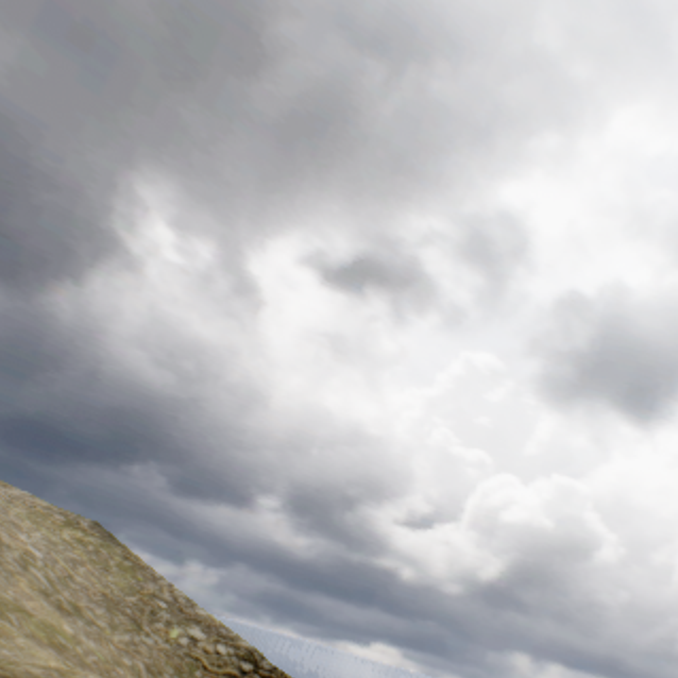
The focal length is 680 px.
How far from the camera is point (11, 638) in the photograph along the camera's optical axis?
1918 centimetres

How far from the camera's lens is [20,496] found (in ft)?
151

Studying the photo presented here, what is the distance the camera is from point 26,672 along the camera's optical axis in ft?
52.0

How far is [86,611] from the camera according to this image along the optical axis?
31009mm

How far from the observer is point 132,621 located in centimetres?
3391

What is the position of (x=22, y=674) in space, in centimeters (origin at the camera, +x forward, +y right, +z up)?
(1556, -733, -795)

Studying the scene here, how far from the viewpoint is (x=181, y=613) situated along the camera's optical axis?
38.2m

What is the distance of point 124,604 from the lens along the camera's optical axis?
35.2 meters

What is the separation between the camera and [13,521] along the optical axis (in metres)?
34.5

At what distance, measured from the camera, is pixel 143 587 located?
38948mm
